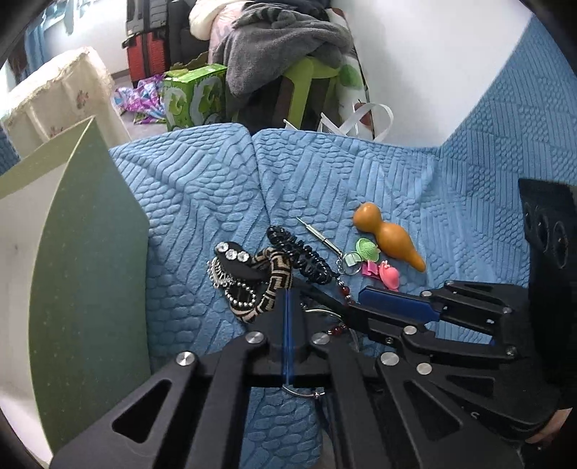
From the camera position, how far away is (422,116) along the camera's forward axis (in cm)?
42.2

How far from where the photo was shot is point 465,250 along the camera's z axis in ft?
0.754

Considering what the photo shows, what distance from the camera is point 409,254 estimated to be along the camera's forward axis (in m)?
0.177

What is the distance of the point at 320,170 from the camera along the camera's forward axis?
0.223m

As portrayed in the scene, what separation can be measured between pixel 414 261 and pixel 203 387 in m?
0.188

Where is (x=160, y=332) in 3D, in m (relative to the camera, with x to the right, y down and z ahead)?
(-0.087, 0.065, 0.127)

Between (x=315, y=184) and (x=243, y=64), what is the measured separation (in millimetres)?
457

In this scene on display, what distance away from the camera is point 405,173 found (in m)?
0.275

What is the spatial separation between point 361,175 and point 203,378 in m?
0.248

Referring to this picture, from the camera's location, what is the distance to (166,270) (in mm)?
150

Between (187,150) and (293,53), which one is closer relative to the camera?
(187,150)

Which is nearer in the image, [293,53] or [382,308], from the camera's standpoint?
[382,308]

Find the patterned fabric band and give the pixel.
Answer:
(271, 285)

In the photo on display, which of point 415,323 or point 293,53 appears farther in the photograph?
point 293,53

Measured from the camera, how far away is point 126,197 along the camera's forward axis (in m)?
0.113

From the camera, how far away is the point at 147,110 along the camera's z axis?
0.789 meters

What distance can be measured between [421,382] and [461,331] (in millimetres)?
198

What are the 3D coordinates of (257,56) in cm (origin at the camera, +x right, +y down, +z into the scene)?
(-6.7, -43.0, 39.1)
